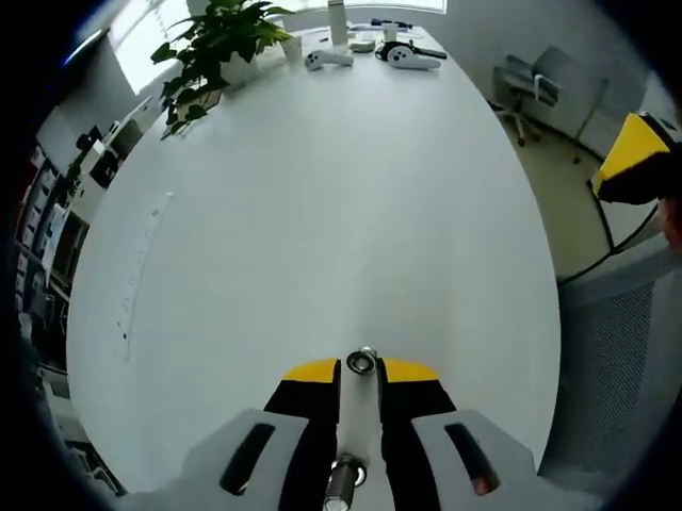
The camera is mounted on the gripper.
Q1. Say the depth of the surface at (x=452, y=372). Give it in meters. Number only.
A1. 0.170

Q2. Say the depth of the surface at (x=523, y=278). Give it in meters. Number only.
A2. 0.196

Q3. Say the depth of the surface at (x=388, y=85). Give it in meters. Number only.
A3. 0.363

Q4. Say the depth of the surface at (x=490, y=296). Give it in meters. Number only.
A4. 0.193

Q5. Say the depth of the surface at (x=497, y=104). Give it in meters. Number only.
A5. 1.401

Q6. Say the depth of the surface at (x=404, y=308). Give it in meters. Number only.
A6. 0.196

